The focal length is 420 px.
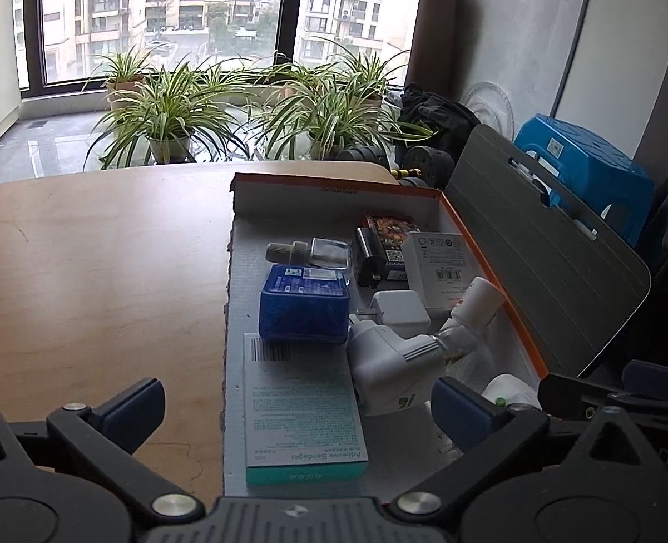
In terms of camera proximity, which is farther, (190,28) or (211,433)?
(190,28)

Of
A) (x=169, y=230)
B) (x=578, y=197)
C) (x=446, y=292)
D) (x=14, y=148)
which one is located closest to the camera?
(x=446, y=292)

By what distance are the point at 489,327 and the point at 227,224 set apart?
0.277 meters

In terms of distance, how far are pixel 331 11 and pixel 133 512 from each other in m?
2.059

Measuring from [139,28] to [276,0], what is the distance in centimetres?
63.8

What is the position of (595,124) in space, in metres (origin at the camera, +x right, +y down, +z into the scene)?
(0.804, -0.450, 1.028)

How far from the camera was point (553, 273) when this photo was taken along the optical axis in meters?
0.742

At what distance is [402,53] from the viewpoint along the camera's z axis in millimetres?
1753

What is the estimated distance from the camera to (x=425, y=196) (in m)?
0.456

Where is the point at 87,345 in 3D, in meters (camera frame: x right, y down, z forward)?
(-0.189, 0.057, 0.277)

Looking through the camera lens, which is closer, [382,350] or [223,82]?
[382,350]

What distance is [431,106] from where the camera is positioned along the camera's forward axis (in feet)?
4.607

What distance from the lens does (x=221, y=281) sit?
0.356 m

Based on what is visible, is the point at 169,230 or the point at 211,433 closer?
the point at 211,433

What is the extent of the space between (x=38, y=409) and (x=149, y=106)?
42.06 inches

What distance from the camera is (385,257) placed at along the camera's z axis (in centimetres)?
36.5

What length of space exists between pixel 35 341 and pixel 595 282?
811 mm

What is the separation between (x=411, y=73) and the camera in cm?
167.2

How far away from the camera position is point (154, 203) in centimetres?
43.3

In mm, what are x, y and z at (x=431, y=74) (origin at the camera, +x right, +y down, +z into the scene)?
(442, -866, 1658)

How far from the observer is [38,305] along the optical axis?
0.963 ft

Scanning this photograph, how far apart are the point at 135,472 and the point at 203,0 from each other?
1985 millimetres

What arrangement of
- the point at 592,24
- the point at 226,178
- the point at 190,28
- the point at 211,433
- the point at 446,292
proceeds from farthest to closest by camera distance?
the point at 190,28 > the point at 592,24 > the point at 226,178 > the point at 446,292 > the point at 211,433
